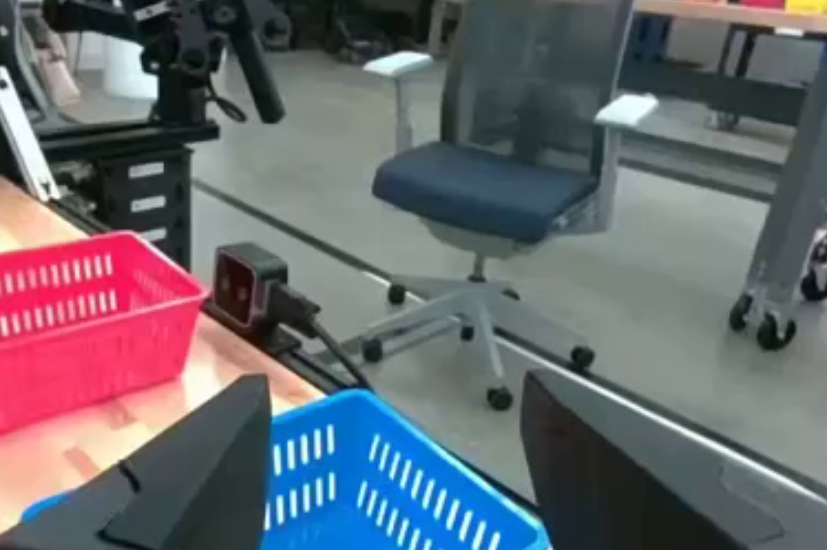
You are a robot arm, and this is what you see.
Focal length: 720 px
Judging by the image, which way, down or up, should the red basket located at column 69, row 350 go to reach the blue basket located at column 399, row 548? Return JSON. Answer: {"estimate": "down"}
For the red basket located at column 69, row 350 to end up at the blue basket located at column 399, row 548, does it shift right or left? Return JSON. Answer: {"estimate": "right"}
So if the arm pushes the gripper 40cm forward, do the fingertips end up past the red basket located at column 69, row 350 or not? Return JSON. Answer: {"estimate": true}
